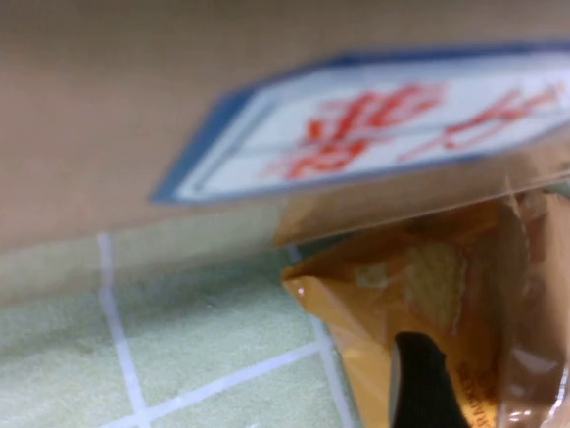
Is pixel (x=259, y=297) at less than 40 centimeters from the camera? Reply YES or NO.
YES
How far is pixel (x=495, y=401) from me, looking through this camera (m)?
0.158 meters
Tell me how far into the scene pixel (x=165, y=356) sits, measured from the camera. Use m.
0.154 meters
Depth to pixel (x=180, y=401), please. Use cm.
15.3 centimeters
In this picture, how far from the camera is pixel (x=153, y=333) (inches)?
6.1 inches
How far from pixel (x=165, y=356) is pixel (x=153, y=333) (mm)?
7 millimeters
